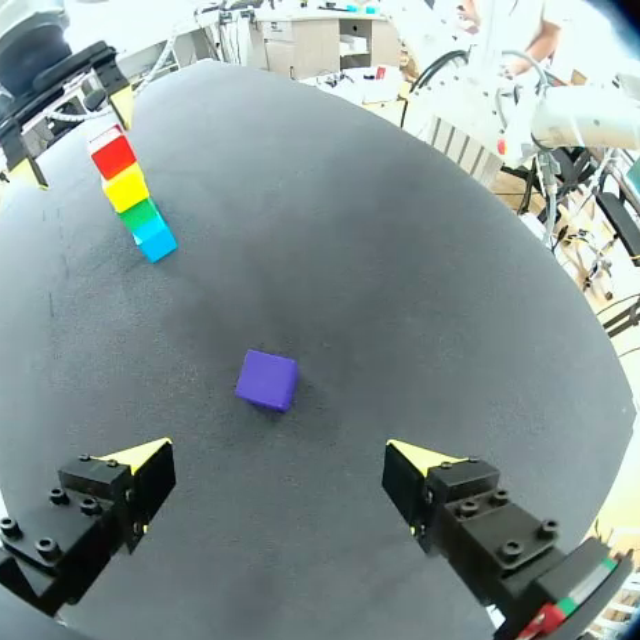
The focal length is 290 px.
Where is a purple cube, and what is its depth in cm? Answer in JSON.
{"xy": [267, 380], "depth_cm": 17.3}
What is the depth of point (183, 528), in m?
0.170
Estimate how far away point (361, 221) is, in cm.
24.3
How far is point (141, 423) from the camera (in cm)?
20.1
